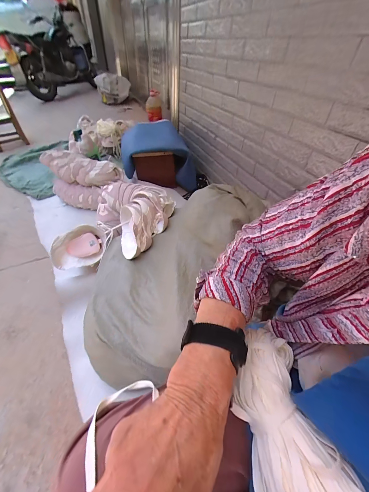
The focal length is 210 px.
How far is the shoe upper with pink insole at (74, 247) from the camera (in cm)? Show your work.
Edge pixels: (50, 248), (103, 248)
Real size ≈ 20.2 cm
Apparent size = 103 - 50 = 53 px
Distance from the camera = focal length * real size / apparent size = 210 * 20.2 / 53 = 80.0 cm
